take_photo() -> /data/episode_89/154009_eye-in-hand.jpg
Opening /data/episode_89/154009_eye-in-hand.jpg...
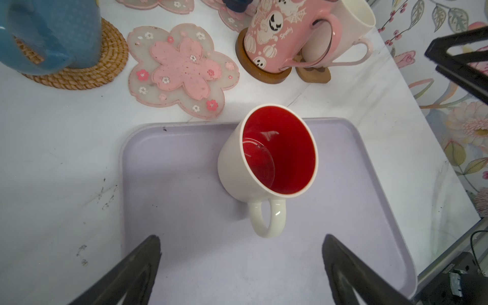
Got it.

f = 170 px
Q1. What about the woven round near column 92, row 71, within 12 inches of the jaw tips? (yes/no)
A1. yes

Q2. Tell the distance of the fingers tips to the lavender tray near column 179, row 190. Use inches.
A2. 4.5 inches

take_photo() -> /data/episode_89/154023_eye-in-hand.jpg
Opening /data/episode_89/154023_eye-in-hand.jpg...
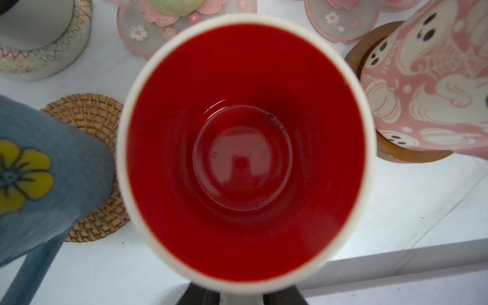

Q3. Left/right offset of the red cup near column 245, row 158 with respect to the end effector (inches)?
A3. right 0.2 inches

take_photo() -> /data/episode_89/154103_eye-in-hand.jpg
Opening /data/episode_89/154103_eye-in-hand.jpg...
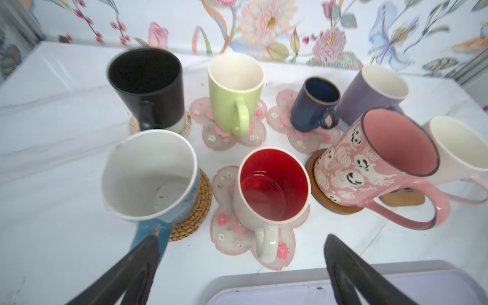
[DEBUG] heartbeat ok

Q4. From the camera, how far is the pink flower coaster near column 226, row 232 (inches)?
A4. 9.3 inches

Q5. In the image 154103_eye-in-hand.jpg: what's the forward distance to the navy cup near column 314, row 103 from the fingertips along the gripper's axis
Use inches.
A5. 8.4 inches

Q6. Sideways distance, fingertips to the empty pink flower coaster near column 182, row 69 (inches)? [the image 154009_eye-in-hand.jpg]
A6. left 3.2 inches

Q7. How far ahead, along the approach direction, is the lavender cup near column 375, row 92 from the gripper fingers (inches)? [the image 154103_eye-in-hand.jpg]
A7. 9.3 inches

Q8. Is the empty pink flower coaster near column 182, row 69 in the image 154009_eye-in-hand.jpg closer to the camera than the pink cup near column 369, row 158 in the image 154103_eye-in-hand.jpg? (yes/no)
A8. no

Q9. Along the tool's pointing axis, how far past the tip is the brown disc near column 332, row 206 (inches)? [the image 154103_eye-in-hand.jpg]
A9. 5.4 inches

